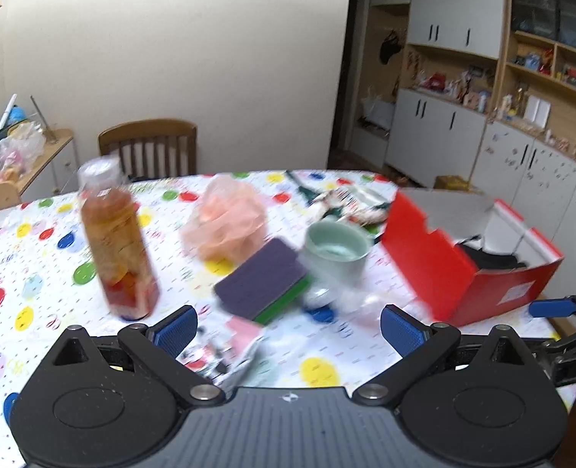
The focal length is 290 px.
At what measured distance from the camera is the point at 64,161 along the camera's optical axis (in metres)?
0.807

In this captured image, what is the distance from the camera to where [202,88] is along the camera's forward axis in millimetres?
1051

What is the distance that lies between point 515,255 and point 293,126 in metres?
1.142

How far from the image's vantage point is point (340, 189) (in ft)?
1.804

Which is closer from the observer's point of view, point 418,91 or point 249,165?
point 249,165

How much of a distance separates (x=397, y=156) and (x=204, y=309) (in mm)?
2547

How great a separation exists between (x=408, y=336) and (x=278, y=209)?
44.6cm

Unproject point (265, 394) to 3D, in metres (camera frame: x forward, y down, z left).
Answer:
(0.056, 0.036, 0.005)

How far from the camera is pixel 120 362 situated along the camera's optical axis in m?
0.079

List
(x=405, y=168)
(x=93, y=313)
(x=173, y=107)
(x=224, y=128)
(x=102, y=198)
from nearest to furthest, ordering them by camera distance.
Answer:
1. (x=102, y=198)
2. (x=93, y=313)
3. (x=173, y=107)
4. (x=224, y=128)
5. (x=405, y=168)

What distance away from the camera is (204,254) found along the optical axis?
1.261 ft

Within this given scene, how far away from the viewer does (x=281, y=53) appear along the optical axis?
109.0 centimetres

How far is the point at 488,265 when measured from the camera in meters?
0.420

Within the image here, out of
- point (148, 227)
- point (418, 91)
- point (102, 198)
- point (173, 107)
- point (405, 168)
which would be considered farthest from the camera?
point (405, 168)

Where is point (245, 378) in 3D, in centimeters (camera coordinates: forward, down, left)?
(25.2, 14.1, 4.2)

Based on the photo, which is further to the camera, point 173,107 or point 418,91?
point 418,91

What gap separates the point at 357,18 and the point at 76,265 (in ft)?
10.792

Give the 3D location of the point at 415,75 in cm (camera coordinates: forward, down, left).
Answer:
(220.4, -149.4, -119.0)

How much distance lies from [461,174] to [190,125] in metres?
1.876

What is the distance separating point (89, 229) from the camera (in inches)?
8.76

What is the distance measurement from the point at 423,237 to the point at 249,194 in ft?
0.796

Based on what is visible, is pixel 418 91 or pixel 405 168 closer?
pixel 418 91

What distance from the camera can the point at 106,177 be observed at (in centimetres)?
21.8
